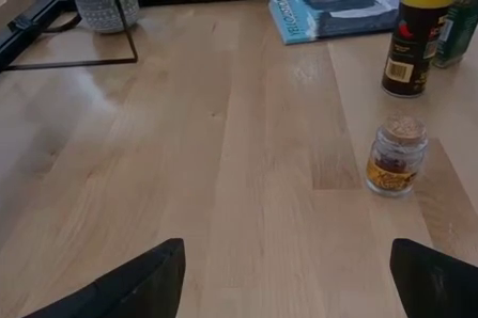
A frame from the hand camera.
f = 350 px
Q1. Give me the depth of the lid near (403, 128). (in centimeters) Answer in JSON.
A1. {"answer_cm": 26.1}

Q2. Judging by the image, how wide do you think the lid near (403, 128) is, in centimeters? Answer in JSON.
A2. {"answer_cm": 3.0}

